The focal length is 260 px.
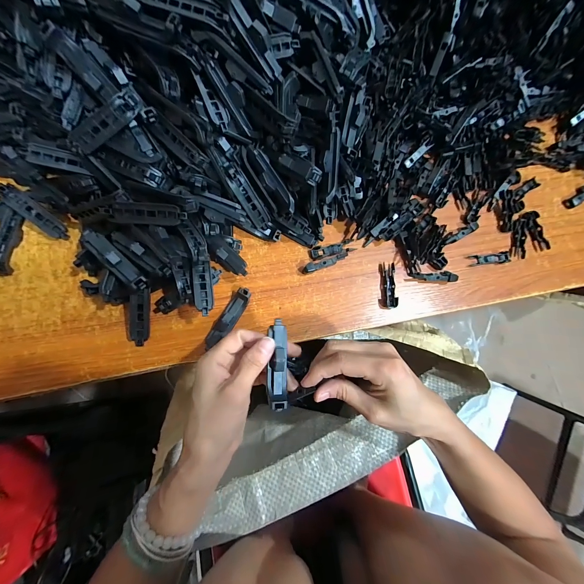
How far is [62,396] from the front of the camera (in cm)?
76.7

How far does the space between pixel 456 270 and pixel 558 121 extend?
0.30 metres

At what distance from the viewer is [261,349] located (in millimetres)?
221

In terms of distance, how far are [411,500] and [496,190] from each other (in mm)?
514

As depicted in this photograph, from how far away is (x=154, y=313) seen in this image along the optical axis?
282 mm

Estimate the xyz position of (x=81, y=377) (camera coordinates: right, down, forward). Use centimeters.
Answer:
(-21.0, 8.5, 25.9)

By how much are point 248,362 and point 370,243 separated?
0.21 metres

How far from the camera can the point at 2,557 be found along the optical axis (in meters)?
0.39

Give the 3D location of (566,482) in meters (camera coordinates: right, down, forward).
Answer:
(1.069, 0.743, 1.014)

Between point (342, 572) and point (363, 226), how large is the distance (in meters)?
0.41

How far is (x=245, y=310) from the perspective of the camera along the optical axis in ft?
0.95

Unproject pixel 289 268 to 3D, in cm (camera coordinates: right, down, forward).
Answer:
(-0.3, -2.8, 30.7)

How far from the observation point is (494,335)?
102.3 centimetres

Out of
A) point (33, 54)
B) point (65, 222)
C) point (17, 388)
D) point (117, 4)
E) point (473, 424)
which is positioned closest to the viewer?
point (117, 4)

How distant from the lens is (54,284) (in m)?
0.28

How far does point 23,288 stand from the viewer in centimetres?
27.3

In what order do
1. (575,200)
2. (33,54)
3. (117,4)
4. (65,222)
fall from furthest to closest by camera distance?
(575,200), (65,222), (33,54), (117,4)

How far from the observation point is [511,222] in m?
0.34

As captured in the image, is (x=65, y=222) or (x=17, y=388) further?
(x=65, y=222)

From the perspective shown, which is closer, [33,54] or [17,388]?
[33,54]

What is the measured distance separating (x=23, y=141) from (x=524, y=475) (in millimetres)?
1953

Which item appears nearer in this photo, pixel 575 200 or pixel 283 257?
pixel 283 257

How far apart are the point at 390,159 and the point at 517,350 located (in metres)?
1.10
